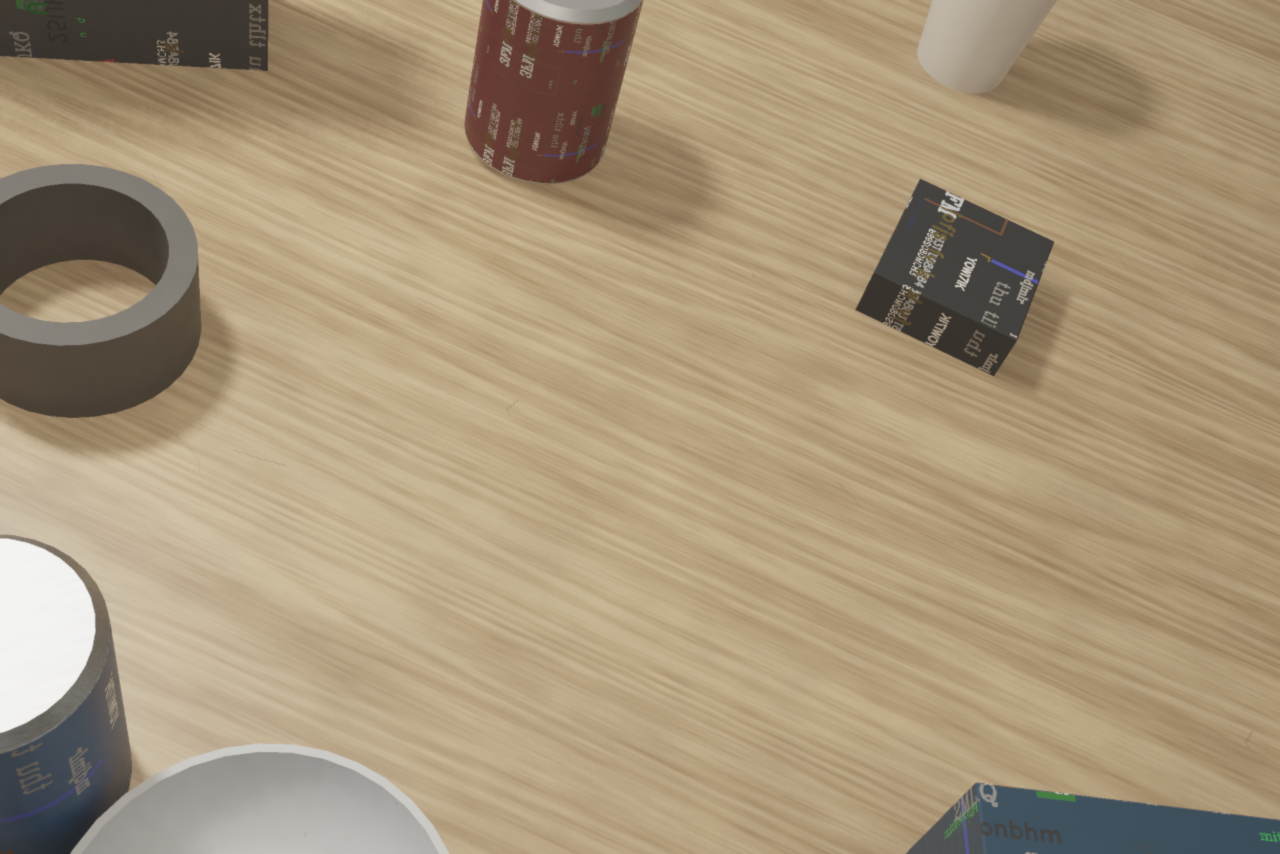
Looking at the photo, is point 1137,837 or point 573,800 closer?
point 1137,837

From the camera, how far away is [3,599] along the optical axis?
17.25 inches

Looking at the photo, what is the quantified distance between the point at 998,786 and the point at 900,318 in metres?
0.281

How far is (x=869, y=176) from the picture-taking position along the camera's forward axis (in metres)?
0.801

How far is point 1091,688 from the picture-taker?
63.4 centimetres

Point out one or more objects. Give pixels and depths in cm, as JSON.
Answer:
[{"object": "box", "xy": [957, 277], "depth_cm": 72.5}]

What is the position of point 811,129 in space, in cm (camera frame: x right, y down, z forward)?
(9.5, -16.5, 81.4)

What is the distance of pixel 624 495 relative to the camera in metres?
0.642

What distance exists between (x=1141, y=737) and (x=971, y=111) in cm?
39.1

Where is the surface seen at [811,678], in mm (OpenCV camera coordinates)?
(71, 104, 608)

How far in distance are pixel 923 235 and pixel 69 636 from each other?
462 mm

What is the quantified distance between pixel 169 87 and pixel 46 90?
0.057 meters

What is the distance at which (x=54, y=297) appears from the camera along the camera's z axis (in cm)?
64.1

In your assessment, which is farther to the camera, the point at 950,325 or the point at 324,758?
the point at 950,325

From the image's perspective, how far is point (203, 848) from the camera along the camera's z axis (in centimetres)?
50.7

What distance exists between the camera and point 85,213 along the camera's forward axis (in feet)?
2.079

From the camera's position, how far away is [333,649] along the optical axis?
57.1 centimetres

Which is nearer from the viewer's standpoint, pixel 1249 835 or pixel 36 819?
pixel 36 819
